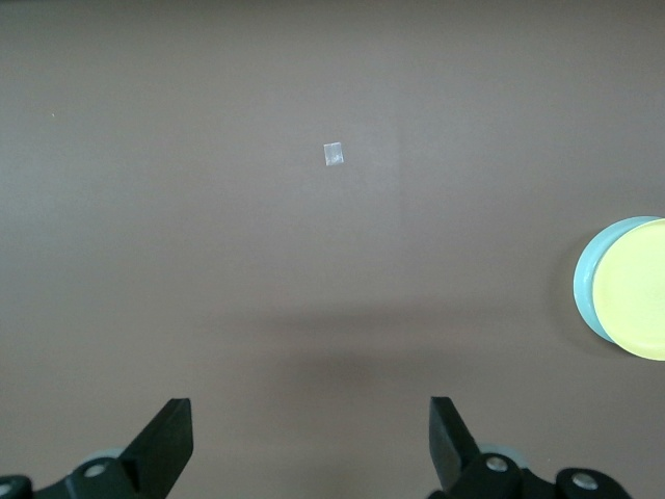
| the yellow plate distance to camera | 51.5 cm |
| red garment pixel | Not visible |
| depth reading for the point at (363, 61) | 54.7 cm |
